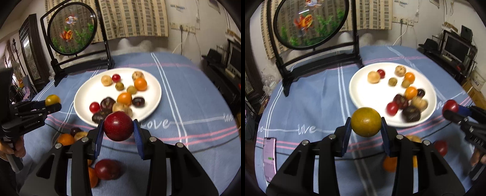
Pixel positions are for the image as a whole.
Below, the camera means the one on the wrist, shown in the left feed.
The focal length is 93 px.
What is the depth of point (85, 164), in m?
0.048
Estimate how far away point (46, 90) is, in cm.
42.5
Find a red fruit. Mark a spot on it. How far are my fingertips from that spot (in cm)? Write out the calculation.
Where the fingertips would meet: pixel (120, 123), depth ≈ 12.9 cm
Red fruit: pixel (118, 126), depth ≈ 10.1 cm
Ahead = object depth − fingertip depth = 10.1 − 12.9 = -2.8 cm
Right of the fingertips ≈ -0.2 cm
Down from the fingertips ≈ -0.6 cm
Straight-line distance = √(ahead² + right² + down²) = √((-2.8)² + (-0.2)² + (-0.6)²) = 2.9 cm
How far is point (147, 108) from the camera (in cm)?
21.5
